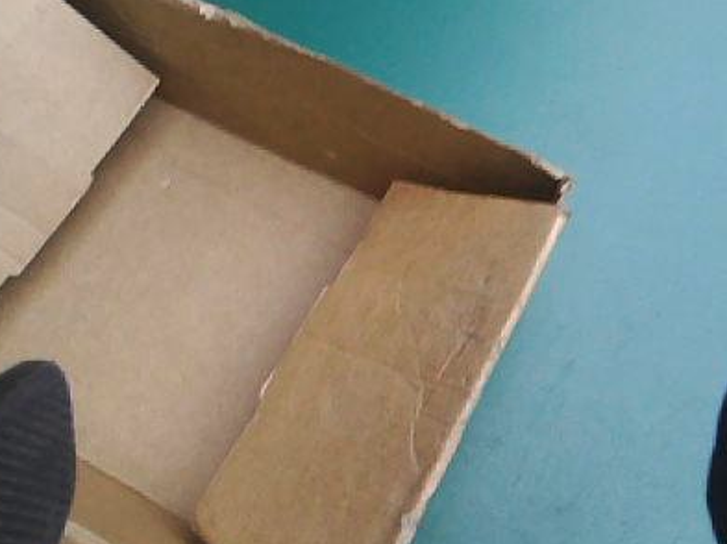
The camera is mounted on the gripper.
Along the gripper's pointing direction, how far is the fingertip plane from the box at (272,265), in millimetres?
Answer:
316
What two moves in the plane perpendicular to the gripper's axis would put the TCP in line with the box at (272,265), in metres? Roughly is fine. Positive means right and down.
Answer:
[-0.06, 0.13]
